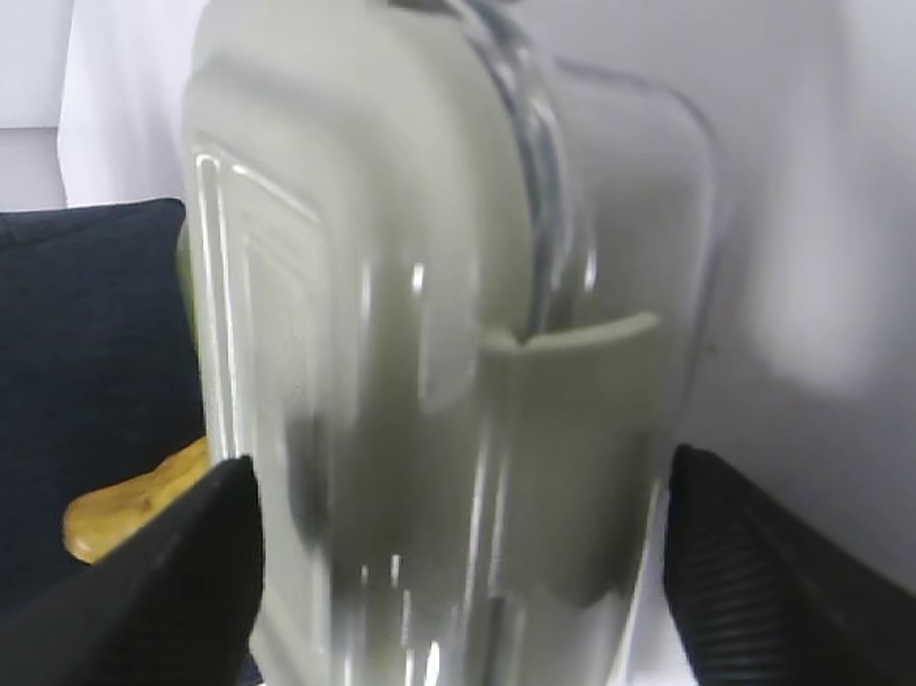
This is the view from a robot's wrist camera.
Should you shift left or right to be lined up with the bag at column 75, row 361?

Left.

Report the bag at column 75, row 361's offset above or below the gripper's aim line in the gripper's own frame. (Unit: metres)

Down: 0.067 metres.

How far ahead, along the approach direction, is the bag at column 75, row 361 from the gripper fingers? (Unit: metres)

0.197 metres.

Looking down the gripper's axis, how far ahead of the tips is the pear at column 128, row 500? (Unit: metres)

0.143 metres.

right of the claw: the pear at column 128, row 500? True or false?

False.

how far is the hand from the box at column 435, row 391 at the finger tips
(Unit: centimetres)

3.9 centimetres.

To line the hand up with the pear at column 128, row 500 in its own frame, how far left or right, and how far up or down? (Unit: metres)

Left: 0.122 metres; down: 0.099 metres.

